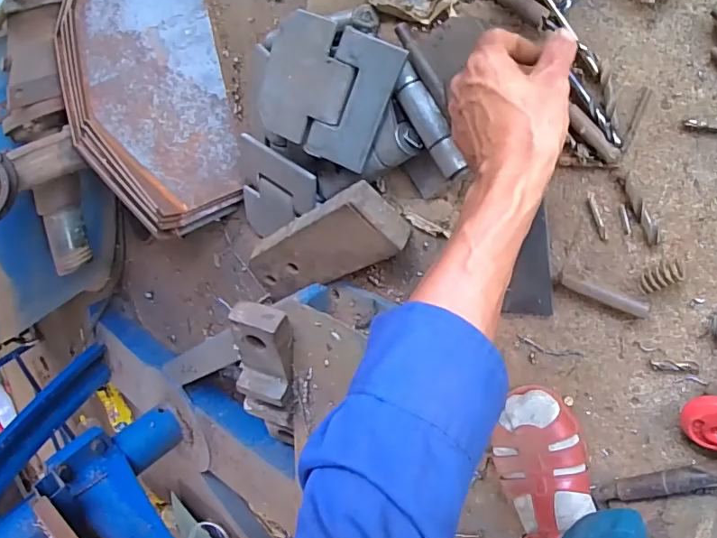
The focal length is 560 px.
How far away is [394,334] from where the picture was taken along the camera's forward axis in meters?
0.306

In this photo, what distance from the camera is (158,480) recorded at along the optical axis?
48.94 inches

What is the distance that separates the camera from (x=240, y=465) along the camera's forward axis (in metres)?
0.801

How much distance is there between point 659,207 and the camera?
37.5 cm

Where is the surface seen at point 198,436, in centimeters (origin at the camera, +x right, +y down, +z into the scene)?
(-26.8, 24.6, 83.2)

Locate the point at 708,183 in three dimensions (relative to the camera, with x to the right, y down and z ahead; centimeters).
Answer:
(25.0, -7.1, 34.6)

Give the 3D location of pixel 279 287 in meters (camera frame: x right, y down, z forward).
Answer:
(-0.091, 0.019, 0.629)

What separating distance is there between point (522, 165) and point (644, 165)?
0.123m

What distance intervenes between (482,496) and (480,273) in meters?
0.390

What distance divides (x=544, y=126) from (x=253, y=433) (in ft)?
2.030

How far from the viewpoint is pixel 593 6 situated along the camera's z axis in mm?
364

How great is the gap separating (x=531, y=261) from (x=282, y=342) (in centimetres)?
26.4

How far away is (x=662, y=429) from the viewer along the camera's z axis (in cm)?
42.6

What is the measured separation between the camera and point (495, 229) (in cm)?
31.8

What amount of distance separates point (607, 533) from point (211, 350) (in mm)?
561

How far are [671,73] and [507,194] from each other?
6.51 inches

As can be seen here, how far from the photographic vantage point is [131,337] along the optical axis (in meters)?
0.967

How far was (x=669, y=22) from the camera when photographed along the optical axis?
33.0 centimetres
